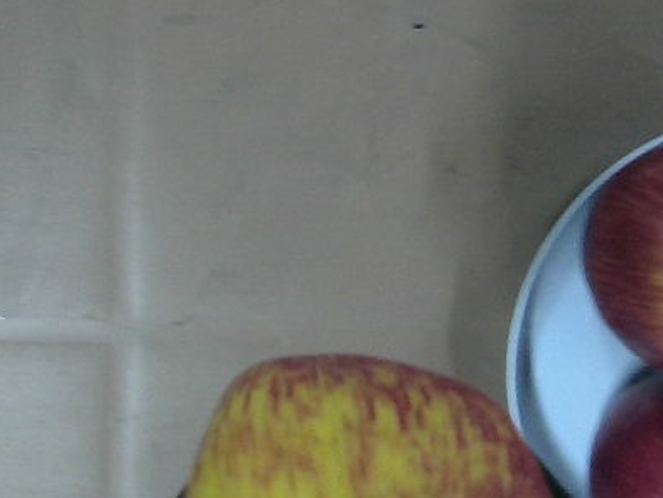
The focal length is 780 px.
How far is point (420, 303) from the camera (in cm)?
29.8
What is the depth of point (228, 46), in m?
0.29
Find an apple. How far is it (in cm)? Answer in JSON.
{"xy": [360, 471], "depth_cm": 11.0}
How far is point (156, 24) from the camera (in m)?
0.29
